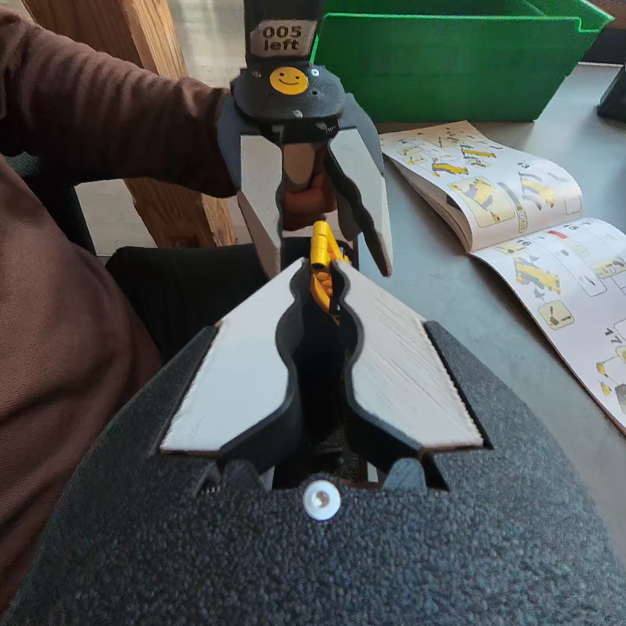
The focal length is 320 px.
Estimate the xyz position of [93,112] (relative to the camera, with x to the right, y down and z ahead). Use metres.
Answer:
(-0.187, -0.173, 0.273)

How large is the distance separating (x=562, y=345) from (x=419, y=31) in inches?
11.99

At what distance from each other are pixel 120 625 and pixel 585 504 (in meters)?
0.072

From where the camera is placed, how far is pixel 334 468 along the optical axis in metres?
0.192

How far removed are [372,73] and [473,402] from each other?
36.6 cm

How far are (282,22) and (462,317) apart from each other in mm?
221

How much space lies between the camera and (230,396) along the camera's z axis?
7.6cm

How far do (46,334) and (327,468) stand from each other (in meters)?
0.194

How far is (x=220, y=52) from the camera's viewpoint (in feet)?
6.965

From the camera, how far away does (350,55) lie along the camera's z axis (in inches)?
11.88

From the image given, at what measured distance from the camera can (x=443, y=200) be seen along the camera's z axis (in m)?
0.277

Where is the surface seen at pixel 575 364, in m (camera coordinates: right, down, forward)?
(0.174, 0.033, 0.206)

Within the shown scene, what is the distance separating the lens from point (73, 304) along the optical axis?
0.757 ft

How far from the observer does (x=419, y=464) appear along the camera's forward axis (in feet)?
0.203

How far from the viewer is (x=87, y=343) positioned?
9.40 inches

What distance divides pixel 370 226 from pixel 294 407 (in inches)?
5.54

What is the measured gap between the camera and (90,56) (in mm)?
268

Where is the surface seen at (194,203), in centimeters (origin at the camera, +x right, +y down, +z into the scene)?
(-30.7, -29.2, 84.1)
